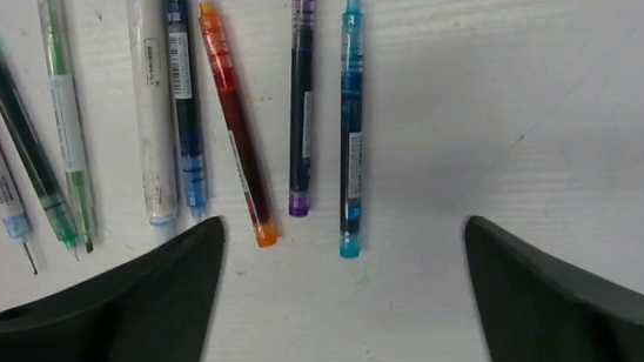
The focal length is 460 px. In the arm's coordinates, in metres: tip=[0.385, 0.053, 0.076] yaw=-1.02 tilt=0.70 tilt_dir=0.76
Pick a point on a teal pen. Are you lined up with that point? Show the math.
Teal pen: pixel (350, 122)
Where the gripper would land if lowered straight down: (369, 161)
Gap right in the image ≈ -0.007 m
Gap up in the image ≈ 0.018 m
Image right, in the arm's axes = (cos(yaw), sin(yaw)) = (cos(-1.02), sin(-1.02)) = (0.523, -0.852)
Image up, in the arm's axes = (-sin(yaw), cos(yaw)) = (0.852, 0.523)
Move = gap right × image right + gap up × image up = -0.007 × (0.523, -0.852) + 0.018 × (0.852, 0.523) = (0.012, 0.015) m
New position = tip + move = (0.385, 0.053) + (0.012, 0.015) = (0.397, 0.068) m
Length of the move = √(0.012² + 0.015²) = 0.019 m
Lined up (within 0.02 m)? 0.019 < 0.02, so yes
